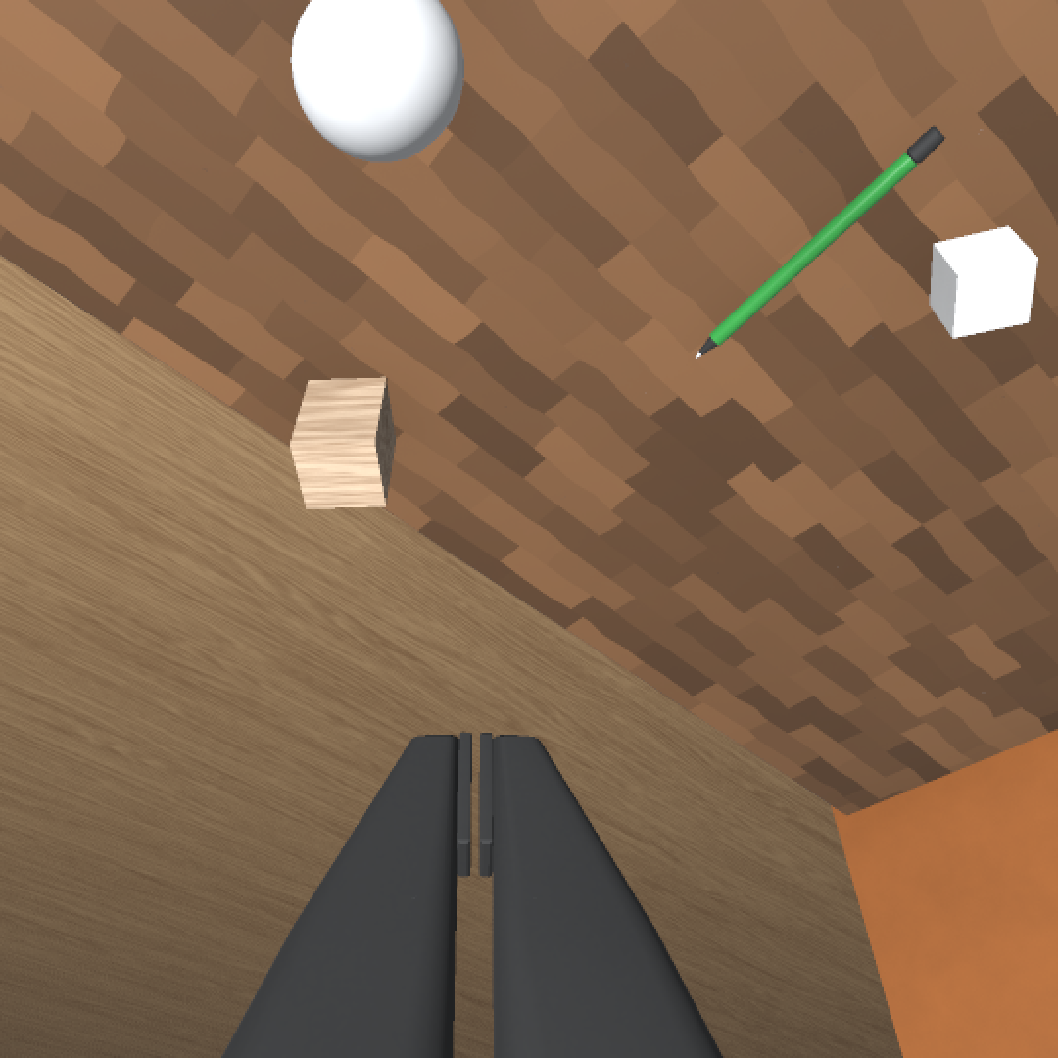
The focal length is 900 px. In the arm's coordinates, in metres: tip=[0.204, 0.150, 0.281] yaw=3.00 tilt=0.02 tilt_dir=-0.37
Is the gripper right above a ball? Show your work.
Ball: at (379, 75)
Where the gripper would land: (499, 28)
Error right in the picture ≈ -0.043 m
Error up in the picture ≈ 0.001 m
Picture right, in the arm's axes = (cos(yaw), sin(yaw)) = (cos(3.00), sin(3.00)) = (-0.990, 0.141)
Picture up, in the arm's axes = (-sin(yaw), cos(yaw)) = (-0.141, -0.990)
Move = error right · picture right + error up · picture up = -0.043 · (-0.990, 0.141) + 0.001 · (-0.141, -0.990) = (0.042, -0.007) m
Target = tip + move = (0.204, 0.150) + (0.042, -0.007) = (0.246, 0.143) m
Distance to move = √(0.042² + (-0.007)²) = 0.043 m
Lined up (within 0.02 m)? 0.043 ≥ 0.02, so no
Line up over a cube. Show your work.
Cube: at (982, 283)
Where the gripper would land: (499, 28)
Error right in the picture ≈ 0.220 m
Error up in the picture ≈ -0.092 m
Picture right, in the arm's axes = (cos(yaw), sin(yaw)) = (cos(3.00), sin(3.00)) = (-0.990, 0.141)
Picture up, in the arm's axes = (-sin(yaw), cos(yaw)) = (-0.141, -0.990)
Move = error right · picture right + error up · picture up = 0.220 · (-0.990, 0.141) + (-0.092) · (-0.141, -0.990) = (-0.205, 0.122) m
Target = tip + move = (0.204, 0.150) + (-0.205, 0.122) = (-0.001, 0.272) m
Distance to move = √((-0.205)² + 0.122²) = 0.239 m
Lined up to begin with (within 0.02 m)? 0.239 ≥ 0.02, so no
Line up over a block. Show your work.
Block: at (343, 443)
Where the gripper would land: (499, 28)
Error right in the picture ≈ -0.072 m
Error up in the picture ≈ -0.172 m
Picture right, in the arm's axes = (cos(yaw), sin(yaw)) = (cos(3.00), sin(3.00)) = (-0.990, 0.141)
Picture up, in the arm's axes = (-sin(yaw), cos(yaw)) = (-0.141, -0.990)
Move = error right · picture right + error up · picture up = -0.072 · (-0.990, 0.141) + (-0.172) · (-0.141, -0.990) = (0.096, 0.160) m
Target = tip + move = (0.204, 0.150) + (0.096, 0.160) = (0.300, 0.310) m
Distance to move = √(0.096² + 0.160²) = 0.187 m
Lined up to begin with (within 0.02 m)? 0.187 ≥ 0.02, so no
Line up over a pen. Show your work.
Pen: at (825, 238)
Where the gripper would land: (499, 28)
Error right in the picture ≈ 0.154 m
Error up in the picture ≈ -0.084 m
Picture right, in the arm's axes = (cos(yaw), sin(yaw)) = (cos(3.00), sin(3.00)) = (-0.990, 0.141)
Picture up, in the arm's axes = (-sin(yaw), cos(yaw)) = (-0.141, -0.990)
Move = error right · picture right + error up · picture up = 0.154 · (-0.990, 0.141) + (-0.084) · (-0.141, -0.990) = (-0.141, 0.105) m
Target = tip + move = (0.204, 0.150) + (-0.141, 0.105) = (0.063, 0.255) m
Distance to move = √((-0.141)² + 0.105²) = 0.176 m
Lined up to begin with (within 0.02 m)? 0.176 ≥ 0.02, so no
